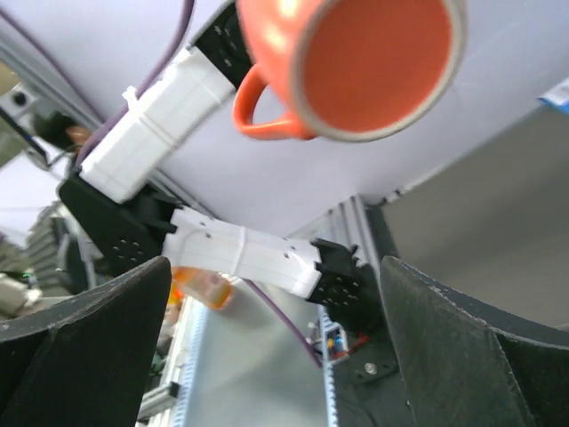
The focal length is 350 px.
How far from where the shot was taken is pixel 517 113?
0.658m

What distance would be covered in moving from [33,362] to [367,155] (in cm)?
71.6

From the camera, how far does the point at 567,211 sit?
436 millimetres

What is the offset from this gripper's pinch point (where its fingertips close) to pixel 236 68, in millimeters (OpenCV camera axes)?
(-38, -148, 149)

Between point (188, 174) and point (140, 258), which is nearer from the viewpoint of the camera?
point (140, 258)

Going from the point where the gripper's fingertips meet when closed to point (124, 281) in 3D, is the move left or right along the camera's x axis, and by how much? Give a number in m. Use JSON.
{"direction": "left", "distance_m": 0.047}

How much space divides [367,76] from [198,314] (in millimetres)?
877

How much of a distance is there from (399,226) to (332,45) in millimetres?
560

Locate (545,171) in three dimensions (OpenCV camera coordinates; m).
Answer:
(0.373, -0.065, 0.491)

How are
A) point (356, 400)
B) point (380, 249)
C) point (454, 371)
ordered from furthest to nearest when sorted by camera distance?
point (380, 249), point (356, 400), point (454, 371)

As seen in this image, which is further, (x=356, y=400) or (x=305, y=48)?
(x=356, y=400)

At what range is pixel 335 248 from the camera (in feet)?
1.601

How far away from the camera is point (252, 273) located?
44.3cm

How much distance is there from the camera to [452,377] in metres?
0.088

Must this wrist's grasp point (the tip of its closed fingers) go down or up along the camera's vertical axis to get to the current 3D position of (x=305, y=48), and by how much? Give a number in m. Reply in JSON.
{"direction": "up", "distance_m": 0.068}

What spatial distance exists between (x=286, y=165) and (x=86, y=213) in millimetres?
454

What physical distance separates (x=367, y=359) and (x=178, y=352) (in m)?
0.530

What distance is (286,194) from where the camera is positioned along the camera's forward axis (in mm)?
794

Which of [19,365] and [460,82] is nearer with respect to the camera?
[19,365]

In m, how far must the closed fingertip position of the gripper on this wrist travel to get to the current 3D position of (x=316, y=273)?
0.299

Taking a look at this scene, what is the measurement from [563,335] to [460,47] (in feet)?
0.264

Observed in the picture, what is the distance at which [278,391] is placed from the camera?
0.573 m

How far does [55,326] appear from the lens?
0.249 feet

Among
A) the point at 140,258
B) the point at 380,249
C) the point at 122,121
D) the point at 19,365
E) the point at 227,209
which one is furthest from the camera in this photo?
the point at 227,209

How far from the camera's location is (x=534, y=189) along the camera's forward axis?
0.485 metres

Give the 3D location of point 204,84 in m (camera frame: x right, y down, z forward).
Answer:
(-0.071, -0.118, 0.311)

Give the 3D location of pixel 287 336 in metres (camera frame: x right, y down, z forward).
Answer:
(0.006, 0.221, 0.640)
